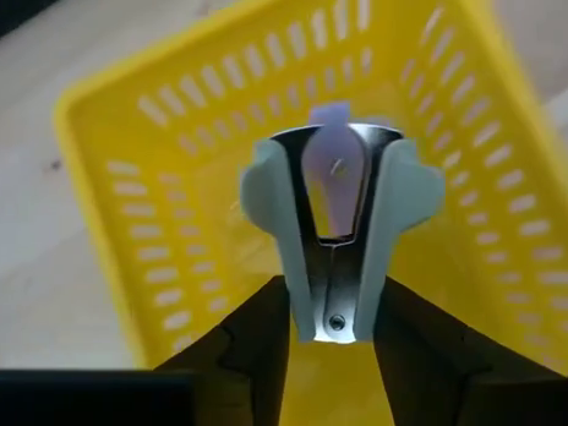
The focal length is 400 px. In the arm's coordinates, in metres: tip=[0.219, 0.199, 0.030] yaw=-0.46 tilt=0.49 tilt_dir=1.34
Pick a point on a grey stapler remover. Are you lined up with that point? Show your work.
Grey stapler remover: at (291, 233)
Spot straight below the gripper: (329, 293)
Offset right in the image ≈ -0.007 m
Offset up in the image ≈ 0.014 m
Image right, in the arm's axes = (cos(yaw), sin(yaw)) = (cos(-0.46), sin(-0.46)) = (0.896, -0.444)
Image up, in the arm's axes = (-sin(yaw), cos(yaw)) = (0.444, 0.896)
Move = offset right × image right + offset up × image up = -0.007 × (0.896, -0.444) + 0.014 × (0.444, 0.896) = (0.000, 0.016) m
Target = tip + move = (0.219, 0.199) + (0.000, 0.016) = (0.219, 0.215) m
Distance to move = √(0.000² + 0.016²) = 0.016 m
Lined up (within 0.02 m)? 0.016 < 0.02, so yes
